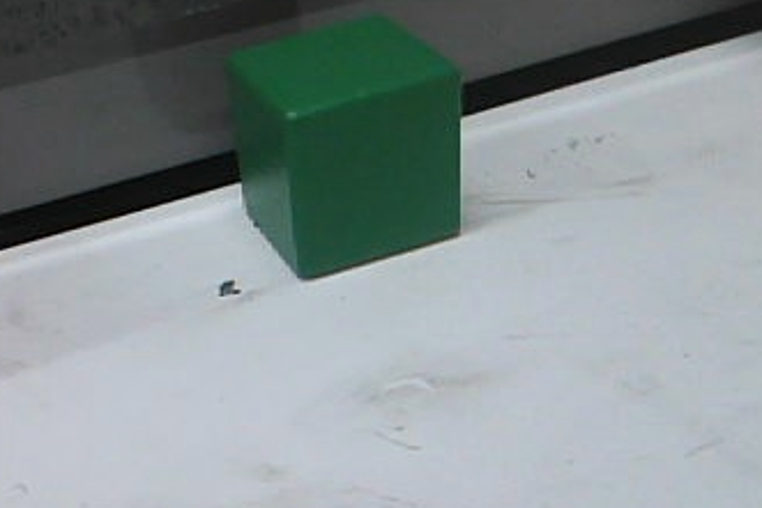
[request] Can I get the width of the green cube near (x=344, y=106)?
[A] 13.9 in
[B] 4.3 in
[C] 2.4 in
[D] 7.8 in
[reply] C
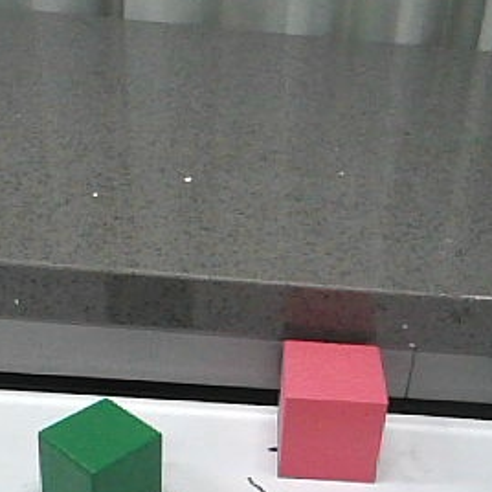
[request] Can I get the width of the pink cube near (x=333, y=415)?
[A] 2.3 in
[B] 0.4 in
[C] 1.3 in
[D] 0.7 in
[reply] A
